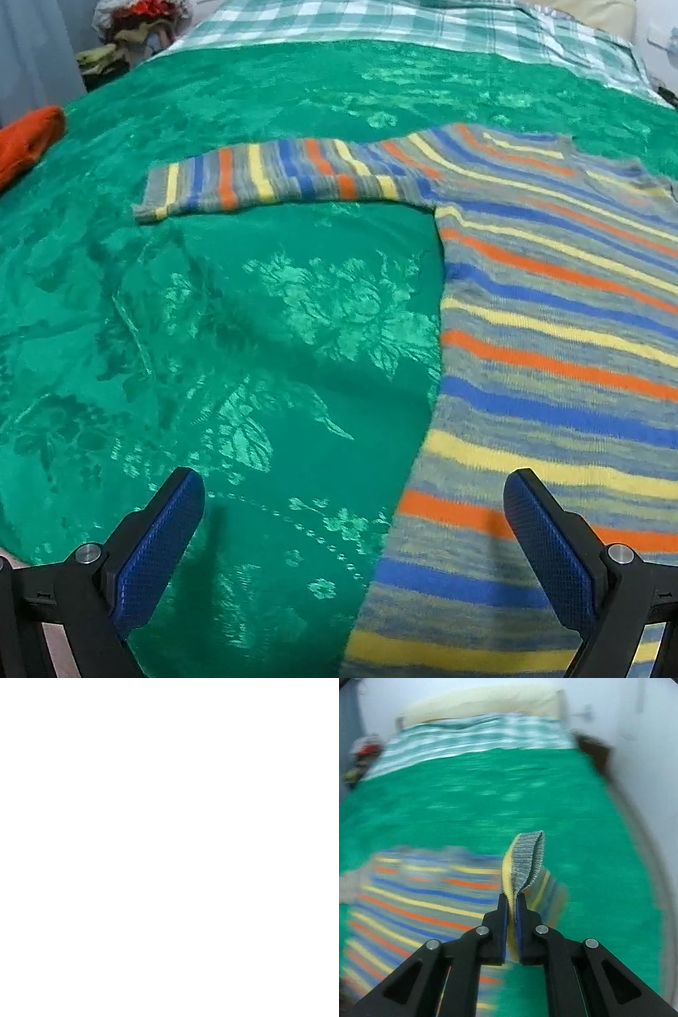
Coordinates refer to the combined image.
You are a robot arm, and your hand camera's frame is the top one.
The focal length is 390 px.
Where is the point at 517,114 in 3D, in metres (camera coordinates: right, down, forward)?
(0.224, -0.293, 0.397)

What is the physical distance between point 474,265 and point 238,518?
0.179 meters

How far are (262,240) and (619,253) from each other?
0.255 m

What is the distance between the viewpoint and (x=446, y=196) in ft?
0.850

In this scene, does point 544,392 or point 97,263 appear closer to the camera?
point 544,392

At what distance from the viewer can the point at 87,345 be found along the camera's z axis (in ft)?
0.637

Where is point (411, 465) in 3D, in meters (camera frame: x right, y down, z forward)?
(0.029, 0.050, 0.145)

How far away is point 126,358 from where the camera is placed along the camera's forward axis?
185 millimetres

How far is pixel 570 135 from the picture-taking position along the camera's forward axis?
1.188ft

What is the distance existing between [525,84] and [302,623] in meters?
0.794

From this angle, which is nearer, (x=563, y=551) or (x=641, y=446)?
(x=563, y=551)

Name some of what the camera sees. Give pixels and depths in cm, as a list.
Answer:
- green bedspread (231, 325): 19.5 cm

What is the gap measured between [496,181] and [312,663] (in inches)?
13.12

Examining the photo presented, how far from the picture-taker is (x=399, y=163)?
0.991 feet

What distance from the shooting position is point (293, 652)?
10.0 cm

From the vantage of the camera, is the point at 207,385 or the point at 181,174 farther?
the point at 181,174

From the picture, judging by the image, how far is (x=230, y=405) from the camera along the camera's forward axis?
0.166 metres

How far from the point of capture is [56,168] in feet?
1.355
